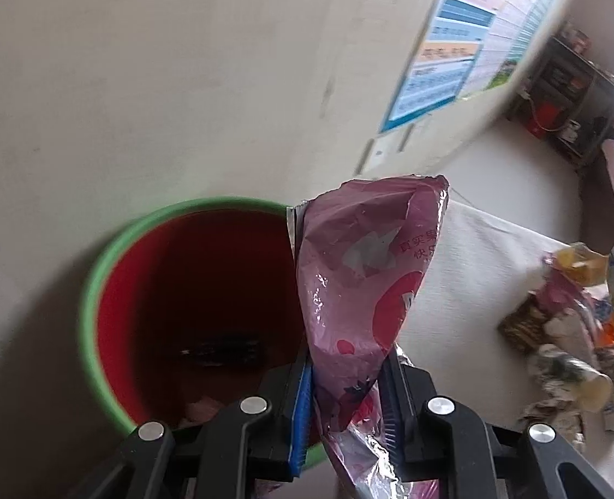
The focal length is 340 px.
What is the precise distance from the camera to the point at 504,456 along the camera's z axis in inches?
2.17

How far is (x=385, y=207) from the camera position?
0.350ft

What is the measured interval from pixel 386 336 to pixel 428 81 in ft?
2.110

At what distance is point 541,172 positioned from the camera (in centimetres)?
156.4

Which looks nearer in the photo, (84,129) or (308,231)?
(308,231)

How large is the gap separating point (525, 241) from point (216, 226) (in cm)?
41.0

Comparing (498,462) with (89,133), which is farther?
(89,133)

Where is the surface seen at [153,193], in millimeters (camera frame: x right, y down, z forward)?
(-142, -51, 283)

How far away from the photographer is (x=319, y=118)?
1.341 ft

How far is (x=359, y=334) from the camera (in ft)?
0.314

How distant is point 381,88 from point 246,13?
1.006 feet

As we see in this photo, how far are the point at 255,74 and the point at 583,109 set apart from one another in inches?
101.15

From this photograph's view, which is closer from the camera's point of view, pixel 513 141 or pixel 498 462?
pixel 498 462

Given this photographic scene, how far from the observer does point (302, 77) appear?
1.072 ft

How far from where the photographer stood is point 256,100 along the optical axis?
303 millimetres

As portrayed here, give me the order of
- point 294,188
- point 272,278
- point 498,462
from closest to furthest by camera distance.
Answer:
1. point 498,462
2. point 272,278
3. point 294,188

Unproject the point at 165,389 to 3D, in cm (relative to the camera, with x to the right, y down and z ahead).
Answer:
(-17.1, 16.1, 34.8)

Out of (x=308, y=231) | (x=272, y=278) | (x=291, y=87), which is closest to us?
(x=308, y=231)

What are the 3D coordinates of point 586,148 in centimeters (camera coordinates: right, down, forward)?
(193.4, -74.6, 167.1)

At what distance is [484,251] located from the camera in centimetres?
37.5

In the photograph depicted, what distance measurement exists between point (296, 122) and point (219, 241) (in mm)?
166

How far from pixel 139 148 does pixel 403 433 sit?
263mm

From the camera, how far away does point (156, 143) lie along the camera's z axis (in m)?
0.248
